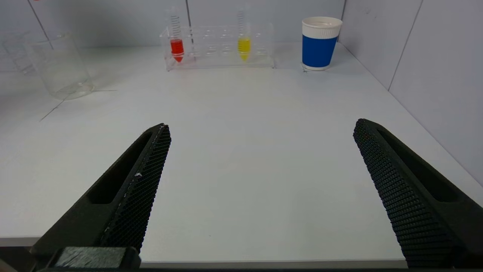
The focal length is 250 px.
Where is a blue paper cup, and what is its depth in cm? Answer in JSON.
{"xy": [321, 27], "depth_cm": 45.6}
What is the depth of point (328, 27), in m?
0.454
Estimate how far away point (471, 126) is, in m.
0.284
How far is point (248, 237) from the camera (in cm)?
23.2
